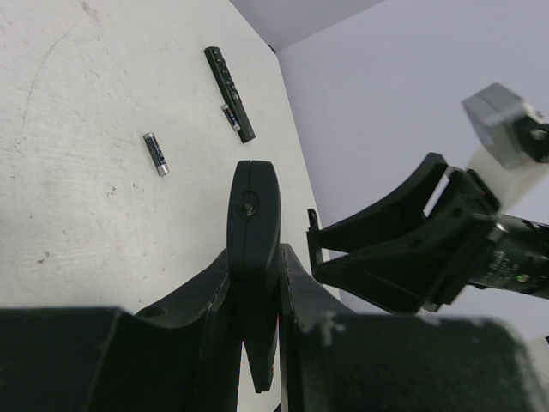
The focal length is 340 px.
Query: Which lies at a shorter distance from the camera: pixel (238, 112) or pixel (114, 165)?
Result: Should be pixel (114, 165).
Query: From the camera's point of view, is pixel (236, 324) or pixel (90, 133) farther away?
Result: pixel (90, 133)
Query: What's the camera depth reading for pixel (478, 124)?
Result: 20.6 centimetres or so.
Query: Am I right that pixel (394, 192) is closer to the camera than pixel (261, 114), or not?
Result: yep
